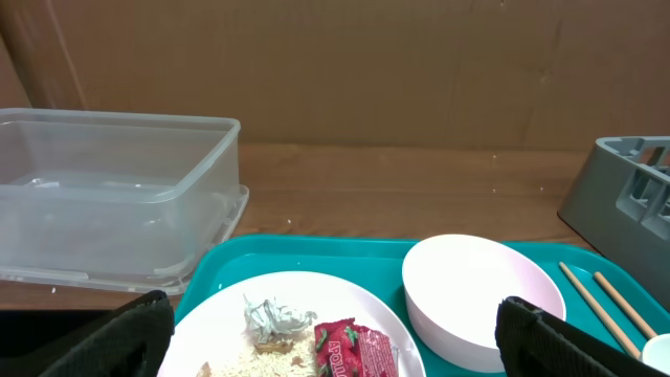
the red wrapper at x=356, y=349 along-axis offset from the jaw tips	0.084 m
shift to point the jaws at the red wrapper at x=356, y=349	0.014 m right / 0.121 m down
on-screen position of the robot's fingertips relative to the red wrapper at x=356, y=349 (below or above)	above
